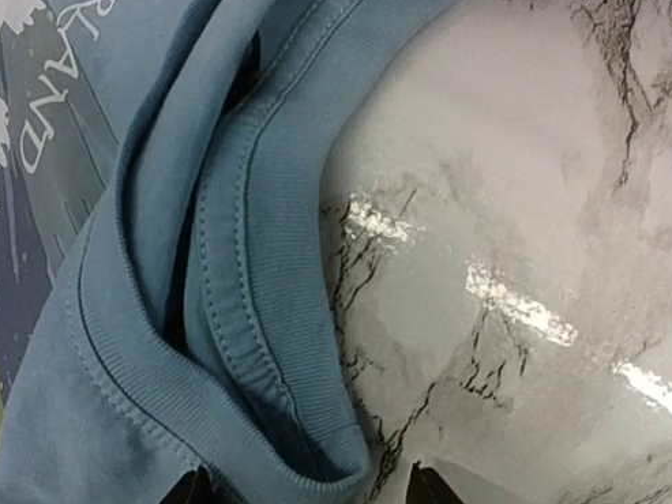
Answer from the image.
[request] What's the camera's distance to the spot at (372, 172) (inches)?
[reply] 4.3 in.
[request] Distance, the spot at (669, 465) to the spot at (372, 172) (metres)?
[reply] 0.110 m.
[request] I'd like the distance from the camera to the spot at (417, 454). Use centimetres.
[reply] 10.3 cm.
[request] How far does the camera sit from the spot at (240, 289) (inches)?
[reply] 3.7 in.
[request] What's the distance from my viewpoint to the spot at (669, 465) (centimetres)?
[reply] 9.0 cm.
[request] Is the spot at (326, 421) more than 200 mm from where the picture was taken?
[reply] No.
